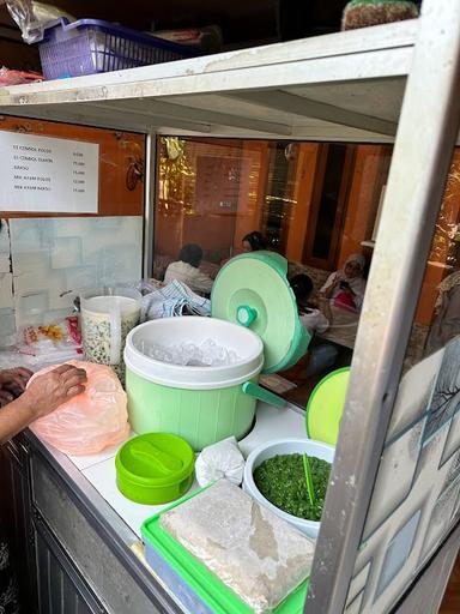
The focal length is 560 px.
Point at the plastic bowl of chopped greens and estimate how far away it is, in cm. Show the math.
Pixel: (290, 480)
Opposite edges: (268, 441), (318, 533)
Size in the image = √((318 − 268)² + (533 − 441)²) = 105 px
Physical size ≈ 18.8 cm
Distance from the camera = focal length × physical size / size in the image = 560 × 18.8 / 105 = 100.3 cm
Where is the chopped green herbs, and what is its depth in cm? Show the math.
Pixel: (292, 485)
Opposite edges: (256, 468), (324, 498)
Size in the image = √((324 − 256)² + (498 − 468)²) = 74 px
Physical size ≈ 13.3 cm
Distance from the camera = focal length × physical size / size in the image = 560 × 13.3 / 74 = 100.6 cm
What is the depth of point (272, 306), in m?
1.274
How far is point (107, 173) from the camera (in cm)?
151.4
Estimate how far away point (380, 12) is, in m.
0.625
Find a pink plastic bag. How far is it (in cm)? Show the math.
Pixel: (88, 414)
Opposite edges: (54, 446), (119, 381)
Size in the image = √((119 − 54)² + (446 − 381)²) = 92 px
Physical size ≈ 18.4 cm
Distance from the camera = focal length × physical size / size in the image = 560 × 18.4 / 92 = 112.0 cm
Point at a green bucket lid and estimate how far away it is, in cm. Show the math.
Pixel: (262, 306)
Opposite edges: (234, 258), (295, 362)
Size in the image = √((295 − 234)² + (362 − 258)²) = 121 px
Physical size ≈ 28.0 cm
Distance from the camera = focal length × physical size / size in the image = 560 × 28.0 / 121 = 129.6 cm
